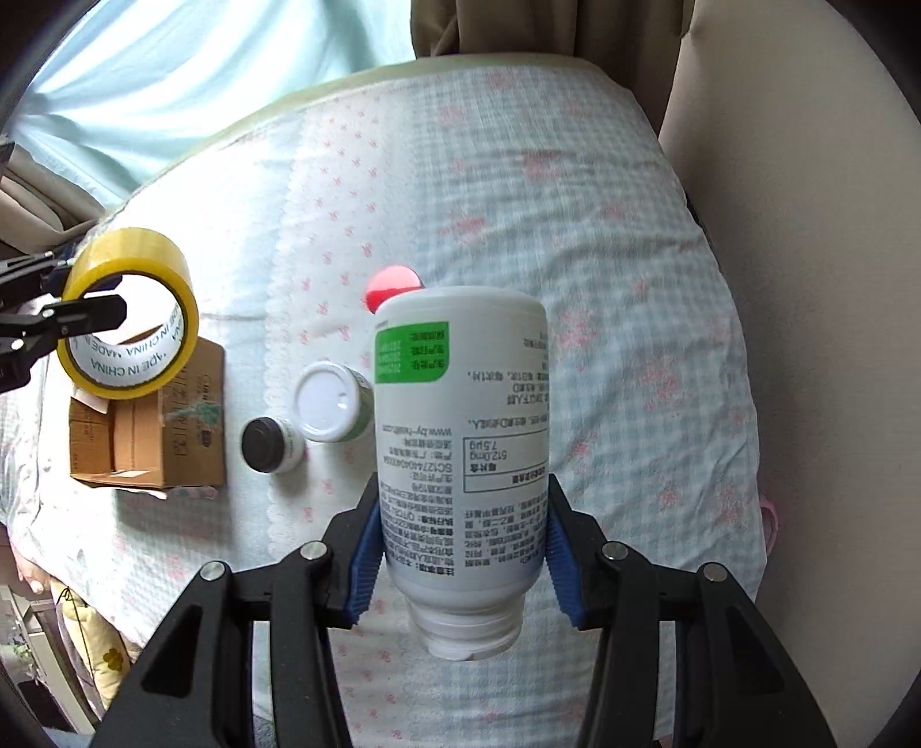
Would a 4.1 in gap between the fingers be wide enough for the small white bottle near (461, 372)?
Options: No | Yes
=> Yes
The small white bottle is where the cardboard box near (177, 427) needs to go. Does it have to move closer to the camera or farther from the camera?
Options: closer | farther
=> closer
To reach the cardboard box near (177, 427), does the small white bottle need to go left or right, judging by the image?
Options: right | left
=> left
